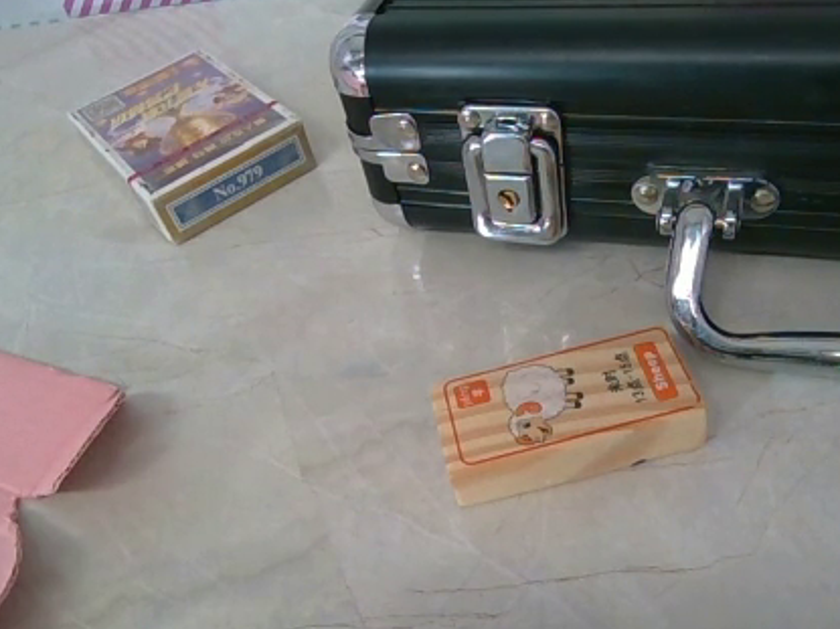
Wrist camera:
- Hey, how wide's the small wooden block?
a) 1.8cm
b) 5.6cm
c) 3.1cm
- c
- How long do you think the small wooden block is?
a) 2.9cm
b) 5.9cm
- b
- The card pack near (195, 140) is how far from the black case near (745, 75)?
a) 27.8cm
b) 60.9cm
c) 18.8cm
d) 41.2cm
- c
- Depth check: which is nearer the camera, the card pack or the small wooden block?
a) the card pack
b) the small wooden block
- b
